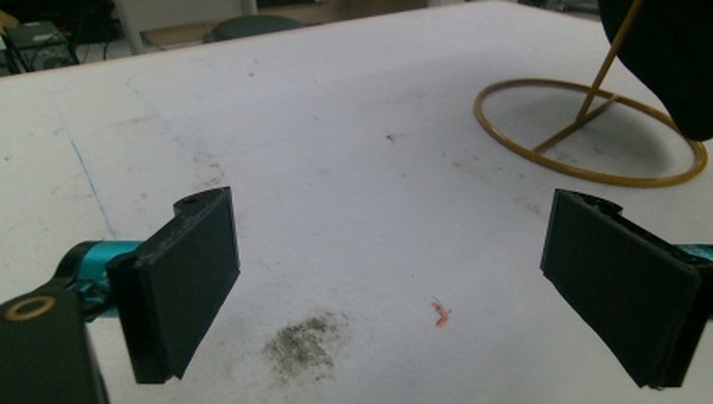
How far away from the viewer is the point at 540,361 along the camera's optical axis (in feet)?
0.433

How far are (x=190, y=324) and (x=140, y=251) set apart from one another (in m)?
0.019

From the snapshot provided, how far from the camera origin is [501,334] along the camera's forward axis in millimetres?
140

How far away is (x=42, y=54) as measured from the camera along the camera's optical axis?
1167 mm

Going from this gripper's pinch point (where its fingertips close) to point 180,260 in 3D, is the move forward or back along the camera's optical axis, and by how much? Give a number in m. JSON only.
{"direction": "back", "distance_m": 0.041}

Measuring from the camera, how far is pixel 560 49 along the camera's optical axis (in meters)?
0.432

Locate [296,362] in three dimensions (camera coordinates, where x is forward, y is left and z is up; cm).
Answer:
(12.7, 2.1, -5.6)

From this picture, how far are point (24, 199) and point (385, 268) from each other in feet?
0.608

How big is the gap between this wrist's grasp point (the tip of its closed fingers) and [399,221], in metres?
0.073

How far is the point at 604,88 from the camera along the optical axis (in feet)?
1.124

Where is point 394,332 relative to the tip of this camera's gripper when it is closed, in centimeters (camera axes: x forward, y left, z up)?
(2.5, -0.5, -4.2)

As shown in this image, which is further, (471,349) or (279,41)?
(279,41)

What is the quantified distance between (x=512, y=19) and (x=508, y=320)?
526mm

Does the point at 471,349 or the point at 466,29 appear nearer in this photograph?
the point at 471,349

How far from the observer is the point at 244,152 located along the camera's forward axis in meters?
0.227

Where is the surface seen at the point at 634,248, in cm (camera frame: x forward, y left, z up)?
(7.1, -5.4, -0.9)

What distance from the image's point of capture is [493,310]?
14.8cm

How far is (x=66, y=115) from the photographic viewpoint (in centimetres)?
25.1

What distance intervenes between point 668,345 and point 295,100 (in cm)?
26.8

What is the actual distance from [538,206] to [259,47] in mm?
313

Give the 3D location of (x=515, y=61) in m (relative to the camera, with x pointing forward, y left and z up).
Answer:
(0.388, -0.169, 0.150)

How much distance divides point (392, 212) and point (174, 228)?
0.128 m

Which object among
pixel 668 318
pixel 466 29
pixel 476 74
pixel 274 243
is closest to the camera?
pixel 668 318

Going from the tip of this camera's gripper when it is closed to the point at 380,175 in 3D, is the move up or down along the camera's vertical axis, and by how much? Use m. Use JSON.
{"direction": "up", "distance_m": 0.023}

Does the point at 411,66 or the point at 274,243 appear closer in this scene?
the point at 274,243

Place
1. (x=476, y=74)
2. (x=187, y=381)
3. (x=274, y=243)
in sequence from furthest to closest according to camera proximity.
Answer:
(x=476, y=74), (x=274, y=243), (x=187, y=381)

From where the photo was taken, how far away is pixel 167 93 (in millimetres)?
286
